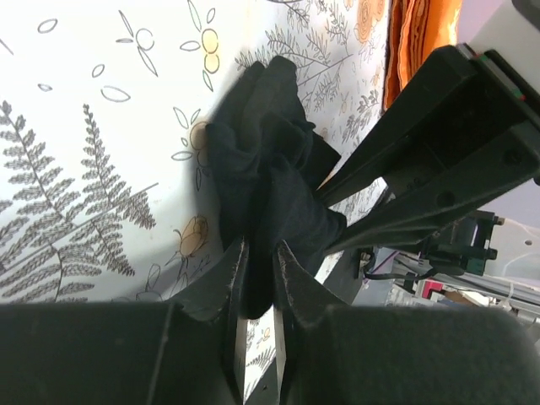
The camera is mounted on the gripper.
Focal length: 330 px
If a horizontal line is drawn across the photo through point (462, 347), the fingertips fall above it.
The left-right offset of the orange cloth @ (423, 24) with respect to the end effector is 16.2 cm right.
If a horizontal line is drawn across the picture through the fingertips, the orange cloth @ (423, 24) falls above it.
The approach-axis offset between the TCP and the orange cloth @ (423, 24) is 27.3 cm.
